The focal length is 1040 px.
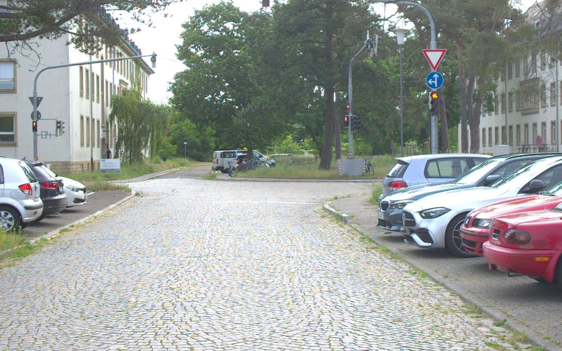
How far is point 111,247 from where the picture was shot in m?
16.8

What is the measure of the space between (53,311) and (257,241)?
7754 millimetres

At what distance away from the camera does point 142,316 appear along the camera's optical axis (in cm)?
957

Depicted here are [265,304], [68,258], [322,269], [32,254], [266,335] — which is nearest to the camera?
[266,335]

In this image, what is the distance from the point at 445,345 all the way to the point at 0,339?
3631 millimetres

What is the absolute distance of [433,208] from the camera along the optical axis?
610 inches

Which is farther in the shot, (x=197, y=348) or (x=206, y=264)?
(x=206, y=264)

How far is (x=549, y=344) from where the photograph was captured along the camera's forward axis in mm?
8555

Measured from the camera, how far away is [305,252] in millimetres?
15622

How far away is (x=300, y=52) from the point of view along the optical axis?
63.2 metres

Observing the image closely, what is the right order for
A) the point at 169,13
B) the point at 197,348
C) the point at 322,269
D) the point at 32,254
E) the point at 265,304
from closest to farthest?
the point at 197,348
the point at 265,304
the point at 322,269
the point at 32,254
the point at 169,13

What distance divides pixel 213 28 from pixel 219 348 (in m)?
72.1

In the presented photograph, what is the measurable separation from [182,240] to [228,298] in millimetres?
7043

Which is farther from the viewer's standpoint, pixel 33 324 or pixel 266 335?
pixel 33 324

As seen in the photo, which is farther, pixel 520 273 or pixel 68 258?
pixel 68 258

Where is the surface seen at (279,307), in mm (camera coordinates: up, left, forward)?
(-1282, 18, 10186)

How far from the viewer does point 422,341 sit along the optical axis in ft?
28.2

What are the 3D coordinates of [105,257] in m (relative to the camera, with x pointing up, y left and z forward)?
(-1.19, 2.57, 15.27)

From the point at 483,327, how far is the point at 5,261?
8131 millimetres

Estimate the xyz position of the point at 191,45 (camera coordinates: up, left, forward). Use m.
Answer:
(9.62, 6.64, 77.62)

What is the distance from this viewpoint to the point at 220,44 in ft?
257

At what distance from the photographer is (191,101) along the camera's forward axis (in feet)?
252

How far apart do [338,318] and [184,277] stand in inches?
131
